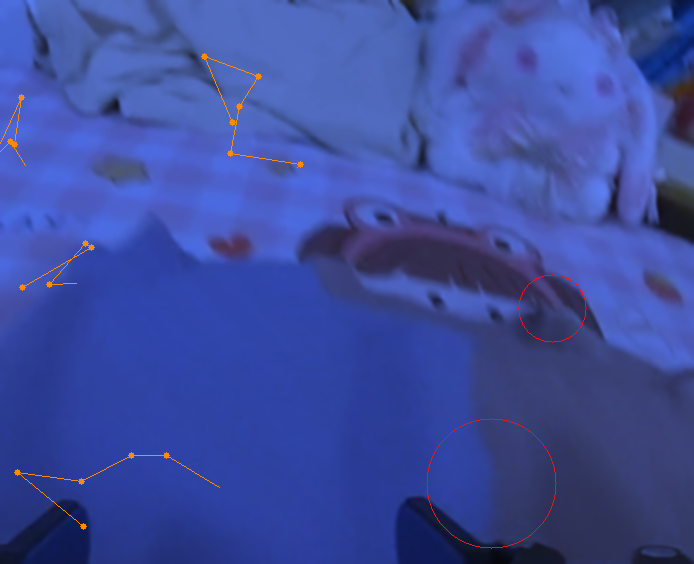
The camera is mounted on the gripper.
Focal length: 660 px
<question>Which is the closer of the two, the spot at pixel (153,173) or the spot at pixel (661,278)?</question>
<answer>spot at pixel (153,173)</answer>
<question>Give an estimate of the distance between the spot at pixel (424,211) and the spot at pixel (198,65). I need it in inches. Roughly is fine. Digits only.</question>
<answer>8</answer>
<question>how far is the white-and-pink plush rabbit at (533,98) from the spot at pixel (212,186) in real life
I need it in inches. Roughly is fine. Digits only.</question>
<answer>9</answer>
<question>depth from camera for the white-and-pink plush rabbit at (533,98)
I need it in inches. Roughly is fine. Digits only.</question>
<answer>18</answer>
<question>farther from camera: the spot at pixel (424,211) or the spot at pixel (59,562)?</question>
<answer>spot at pixel (424,211)</answer>
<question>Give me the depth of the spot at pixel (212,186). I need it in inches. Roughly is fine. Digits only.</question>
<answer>16</answer>
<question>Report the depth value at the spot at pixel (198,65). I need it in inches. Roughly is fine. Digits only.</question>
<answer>19</answer>
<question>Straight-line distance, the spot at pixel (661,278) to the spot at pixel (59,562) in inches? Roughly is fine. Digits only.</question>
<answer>20</answer>
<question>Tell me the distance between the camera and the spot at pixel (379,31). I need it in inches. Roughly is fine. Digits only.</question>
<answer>20</answer>
